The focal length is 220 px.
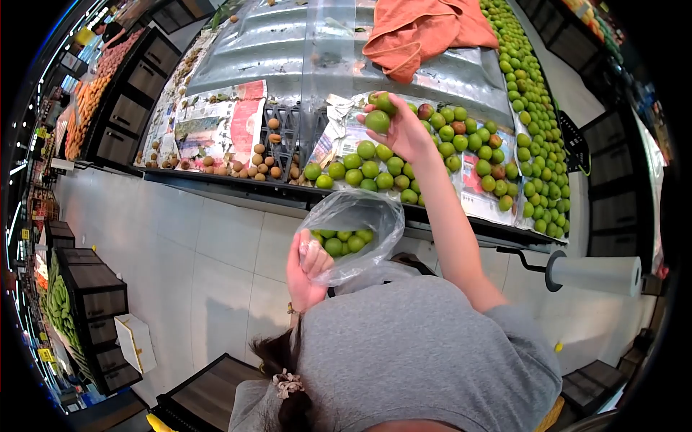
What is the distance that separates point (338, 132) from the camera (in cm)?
48.1

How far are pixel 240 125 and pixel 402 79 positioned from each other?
42.5 cm

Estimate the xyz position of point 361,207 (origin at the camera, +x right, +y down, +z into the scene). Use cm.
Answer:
(4.5, -1.8, 47.0)

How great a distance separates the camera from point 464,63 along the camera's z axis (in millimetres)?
383

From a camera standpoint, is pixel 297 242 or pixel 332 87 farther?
pixel 332 87

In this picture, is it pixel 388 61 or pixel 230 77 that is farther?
pixel 230 77

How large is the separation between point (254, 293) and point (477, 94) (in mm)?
1701

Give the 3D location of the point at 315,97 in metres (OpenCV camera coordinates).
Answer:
(-0.061, -0.293, 0.491)

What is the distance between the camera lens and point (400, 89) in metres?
0.454

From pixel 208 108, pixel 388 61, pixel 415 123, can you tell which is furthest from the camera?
pixel 208 108

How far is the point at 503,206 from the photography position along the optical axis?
0.411 meters

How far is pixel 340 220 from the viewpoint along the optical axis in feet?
1.535

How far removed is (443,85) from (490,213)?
0.323 metres

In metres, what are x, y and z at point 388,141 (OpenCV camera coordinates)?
(0.079, -0.124, 0.348)

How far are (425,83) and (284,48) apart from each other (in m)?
0.372

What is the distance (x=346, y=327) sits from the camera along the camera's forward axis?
21.8 cm

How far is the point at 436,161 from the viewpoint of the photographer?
309mm

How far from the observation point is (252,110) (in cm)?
50.7

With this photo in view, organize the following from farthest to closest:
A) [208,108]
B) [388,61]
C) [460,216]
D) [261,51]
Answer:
[208,108] → [261,51] → [388,61] → [460,216]

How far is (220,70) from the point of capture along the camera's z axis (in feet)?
1.619

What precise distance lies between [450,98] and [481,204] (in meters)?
0.259

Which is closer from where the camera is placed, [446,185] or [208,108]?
[446,185]

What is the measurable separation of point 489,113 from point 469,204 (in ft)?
0.827
